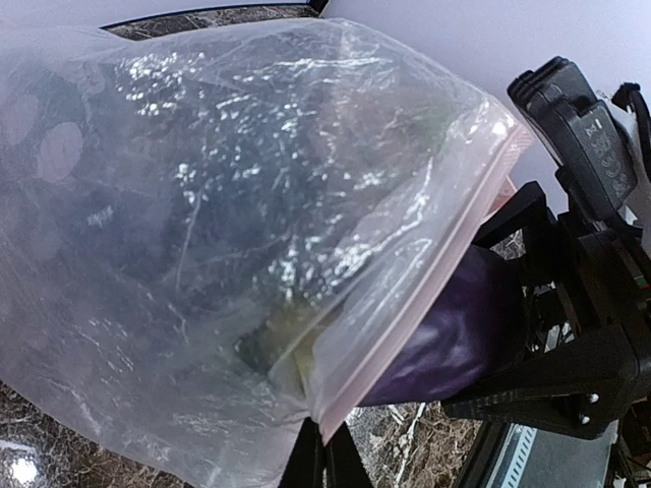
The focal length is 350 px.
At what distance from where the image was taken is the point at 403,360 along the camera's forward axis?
106mm

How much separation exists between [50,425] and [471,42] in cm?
79.9

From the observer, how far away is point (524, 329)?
129 mm

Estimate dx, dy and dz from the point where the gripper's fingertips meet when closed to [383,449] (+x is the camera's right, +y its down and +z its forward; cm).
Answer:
(6.1, 14.0, 19.7)

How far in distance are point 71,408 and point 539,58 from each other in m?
0.792

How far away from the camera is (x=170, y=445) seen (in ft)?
0.686

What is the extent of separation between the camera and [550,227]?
0.535ft

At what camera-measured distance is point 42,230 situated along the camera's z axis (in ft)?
0.724

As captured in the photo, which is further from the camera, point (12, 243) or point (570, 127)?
point (12, 243)

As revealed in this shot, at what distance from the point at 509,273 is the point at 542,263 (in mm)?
58

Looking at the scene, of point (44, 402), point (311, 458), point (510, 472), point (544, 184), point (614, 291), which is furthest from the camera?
point (544, 184)

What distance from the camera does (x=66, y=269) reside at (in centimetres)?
22.2

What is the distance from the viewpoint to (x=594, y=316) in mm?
133

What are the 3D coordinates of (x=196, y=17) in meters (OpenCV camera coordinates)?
(-0.183, -0.347, 0.432)

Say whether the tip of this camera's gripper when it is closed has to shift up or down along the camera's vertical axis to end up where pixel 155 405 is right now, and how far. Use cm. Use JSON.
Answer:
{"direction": "down", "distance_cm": 6.0}

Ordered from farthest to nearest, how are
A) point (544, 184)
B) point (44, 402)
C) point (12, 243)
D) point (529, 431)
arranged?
point (544, 184)
point (529, 431)
point (12, 243)
point (44, 402)

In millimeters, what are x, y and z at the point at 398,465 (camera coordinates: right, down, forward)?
(79, 214, 288)

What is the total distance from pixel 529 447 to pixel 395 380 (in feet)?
1.527

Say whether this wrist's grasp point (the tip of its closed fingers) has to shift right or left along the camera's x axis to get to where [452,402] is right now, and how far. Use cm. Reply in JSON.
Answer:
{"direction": "right", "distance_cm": 5.2}

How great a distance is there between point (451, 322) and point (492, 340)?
2.4 centimetres

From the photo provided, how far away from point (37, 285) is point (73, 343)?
5.3 cm

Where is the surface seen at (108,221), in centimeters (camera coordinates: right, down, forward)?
(-16.9, -2.0, 24.8)

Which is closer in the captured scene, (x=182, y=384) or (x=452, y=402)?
(x=452, y=402)

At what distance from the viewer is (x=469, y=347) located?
0.373 ft

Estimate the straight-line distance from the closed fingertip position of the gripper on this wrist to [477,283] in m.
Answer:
0.079

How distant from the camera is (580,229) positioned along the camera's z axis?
0.468 feet
